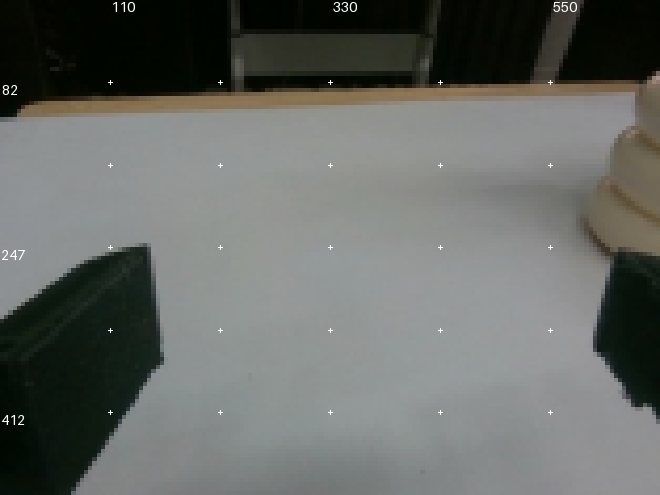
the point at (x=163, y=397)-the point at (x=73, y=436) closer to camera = The point at (x=73, y=436).
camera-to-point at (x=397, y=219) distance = 0.280 m.
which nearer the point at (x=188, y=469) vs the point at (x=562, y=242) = The point at (x=188, y=469).
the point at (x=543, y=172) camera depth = 0.346 m.
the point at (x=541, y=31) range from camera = 2.219 m.
